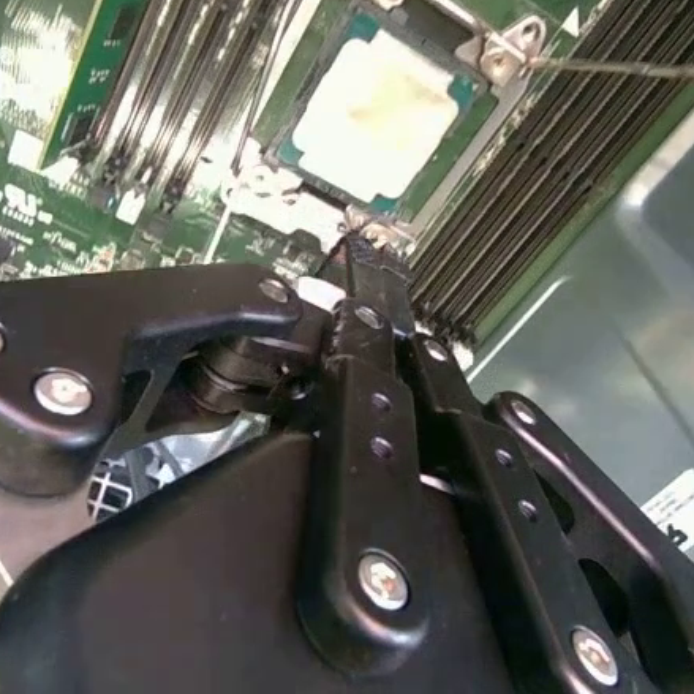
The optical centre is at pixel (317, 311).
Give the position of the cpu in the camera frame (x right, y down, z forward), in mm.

(18, -62, 199)

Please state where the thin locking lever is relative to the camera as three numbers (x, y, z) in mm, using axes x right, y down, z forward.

(96, -77, 196)

